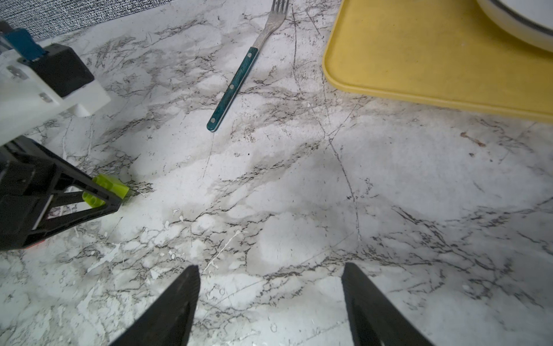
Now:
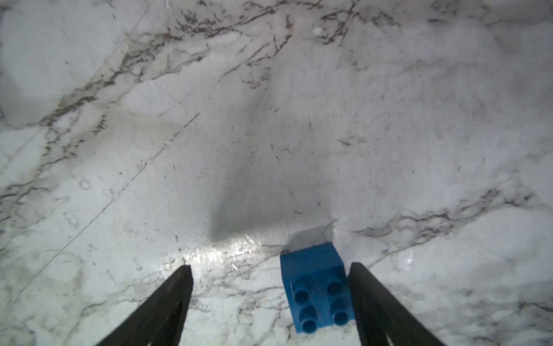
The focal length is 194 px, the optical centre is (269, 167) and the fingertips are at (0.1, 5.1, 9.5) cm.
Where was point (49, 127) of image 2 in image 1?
[267, 280]
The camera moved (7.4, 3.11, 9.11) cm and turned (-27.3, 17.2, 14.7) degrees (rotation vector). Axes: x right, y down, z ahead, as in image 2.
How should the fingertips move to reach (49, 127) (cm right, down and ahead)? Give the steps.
In image 1: (267, 280)
Lens distortion: small
Without the rotation = (267, 280) rotated by (27.3, -17.2, -14.7) degrees = (226, 183)
Disparity in x = 226 - 49 = 177 px
Pixels from centre = 226 - 269 = -43 px
Depth = (focal length × move right - pixels from centre × move ahead) / disparity = (194 × 7.4 - (-43) × 9.11) / 177 = (1435.6 - (-391.73)) / 177 = 1827.33 / 177 = 10.3 cm
Right of the camera = (x - centre x) × depth / focal length = (49 - 269) × 10.3 / 194 = -11.7 cm
Down from the camera = (y - centre y) × depth / focal length = (127 - 167) × 10.3 / 194 = -2.1 cm
Offset = (right, down, depth) - fingertips = (-11.7, -2.1, 10.3) - (0.1, 5.1, 9.5) = (-11.8, -7.2, 0.8) cm
Between the fingers? no
